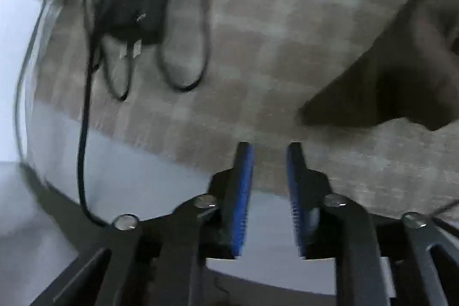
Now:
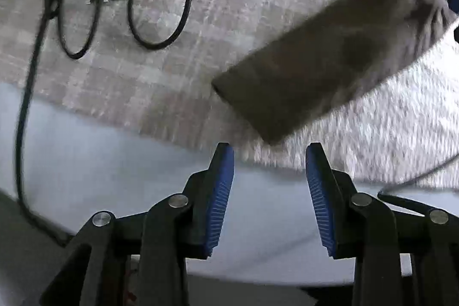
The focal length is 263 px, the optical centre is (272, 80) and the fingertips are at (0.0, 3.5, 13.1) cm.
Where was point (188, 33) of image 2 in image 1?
[213, 75]
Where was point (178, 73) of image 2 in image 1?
[206, 112]
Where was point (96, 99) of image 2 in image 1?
[139, 132]
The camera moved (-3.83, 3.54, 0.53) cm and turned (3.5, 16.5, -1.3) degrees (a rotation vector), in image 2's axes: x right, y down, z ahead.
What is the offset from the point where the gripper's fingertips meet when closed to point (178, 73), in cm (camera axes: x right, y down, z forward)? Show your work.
Match in image 1: (206, 112)
Lens distortion: small
Without the rotation = (206, 112) rotated by (-3.5, -16.5, 1.3) degrees = (114, 131)
Disparity in x = 114 − 178 = -64 px
Pixels from centre = 114 − 272 = -158 px
Depth = (focal length × move right − pixels from centre × move ahead) ÷ disparity = (263 × (-3.83) − (-158) × 0.53) ÷ (-64) = (-1007.29 − (-83.74)) ÷ (-64) = -923.55 ÷ (-64) = 14.4 cm
Right of the camera ≈ -5.4 cm
Down from the camera ≈ -0.4 cm
Offset = (right, down, depth) − fingertips = (-5.4, -0.4, 14.4) − (0.0, 3.5, 13.1) = (-5.4, -3.9, 1.3) cm
Between the fingers? no
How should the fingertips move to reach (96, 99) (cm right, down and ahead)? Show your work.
Match in image 1: (139, 132)
Lens distortion: too large to triangulate
Estimated depth ≈ 13.6 cm
Right of the camera ≈ -10.9 cm
Down from the camera ≈ 1.2 cm
Offset = (right, down, depth) − fingertips = (-10.9, 1.2, 13.6) − (0.0, 3.5, 13.1) = (-10.9, -2.3, 0.5) cm
Between the fingers? no
